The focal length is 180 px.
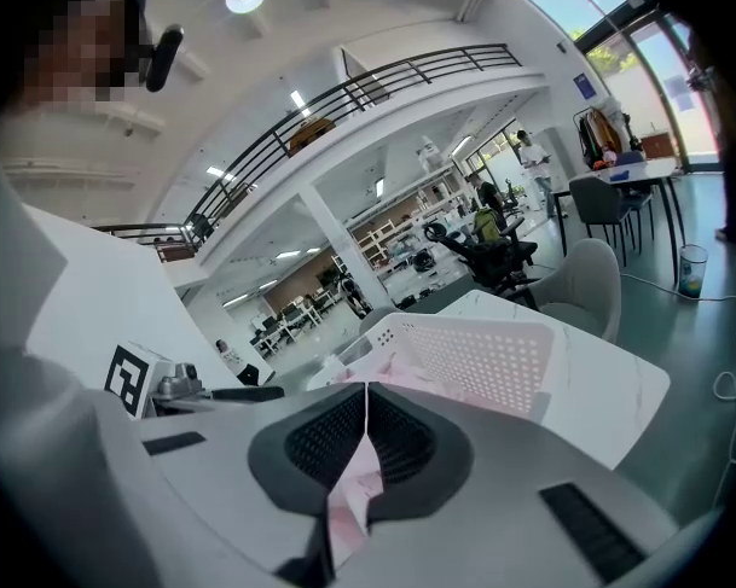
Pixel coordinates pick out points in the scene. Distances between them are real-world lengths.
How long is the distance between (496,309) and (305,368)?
3.763 metres

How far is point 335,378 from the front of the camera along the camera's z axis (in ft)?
1.252

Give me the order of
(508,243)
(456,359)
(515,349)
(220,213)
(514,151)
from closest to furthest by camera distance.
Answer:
(515,349), (456,359), (508,243), (220,213), (514,151)

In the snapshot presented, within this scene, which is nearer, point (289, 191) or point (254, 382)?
point (289, 191)

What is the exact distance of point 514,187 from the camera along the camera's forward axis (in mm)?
4043

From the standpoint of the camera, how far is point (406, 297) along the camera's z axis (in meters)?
3.273

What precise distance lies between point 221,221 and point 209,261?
817 millimetres

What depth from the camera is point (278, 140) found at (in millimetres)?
2256

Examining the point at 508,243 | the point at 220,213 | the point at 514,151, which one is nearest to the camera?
the point at 508,243

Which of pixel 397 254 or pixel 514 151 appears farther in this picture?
pixel 514 151

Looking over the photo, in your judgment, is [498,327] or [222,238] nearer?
[498,327]

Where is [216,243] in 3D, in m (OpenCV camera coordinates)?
(-2.596, -0.866, 2.533)

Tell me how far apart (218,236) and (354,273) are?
2.450 meters

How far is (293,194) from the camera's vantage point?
2.377 metres

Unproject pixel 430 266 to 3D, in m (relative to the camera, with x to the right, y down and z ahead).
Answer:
(0.987, -0.436, 2.746)

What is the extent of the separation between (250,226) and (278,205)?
595mm

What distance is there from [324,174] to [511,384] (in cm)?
294.9

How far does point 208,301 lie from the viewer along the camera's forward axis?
369.3 cm

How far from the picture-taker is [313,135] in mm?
2430

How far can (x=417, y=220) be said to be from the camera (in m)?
2.527

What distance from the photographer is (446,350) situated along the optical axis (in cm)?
32.1

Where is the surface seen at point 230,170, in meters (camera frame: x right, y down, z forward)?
(-2.473, -2.205, 2.408)

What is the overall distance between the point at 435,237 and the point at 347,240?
1.422m
